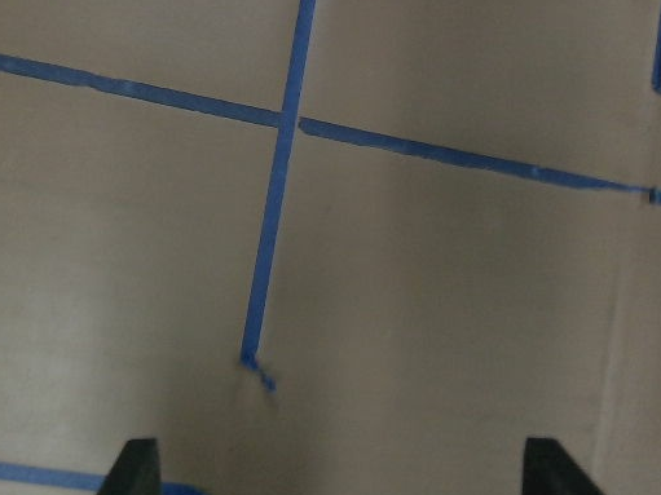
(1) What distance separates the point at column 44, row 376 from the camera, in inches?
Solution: 13.6 inches
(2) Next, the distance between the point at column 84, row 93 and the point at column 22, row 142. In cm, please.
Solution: 4.7 centimeters
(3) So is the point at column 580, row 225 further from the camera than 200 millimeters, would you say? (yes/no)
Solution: yes
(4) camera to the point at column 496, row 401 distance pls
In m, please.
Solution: 0.398 meters
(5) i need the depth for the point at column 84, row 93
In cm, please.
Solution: 35.2 centimeters
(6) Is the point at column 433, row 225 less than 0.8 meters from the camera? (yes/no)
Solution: yes
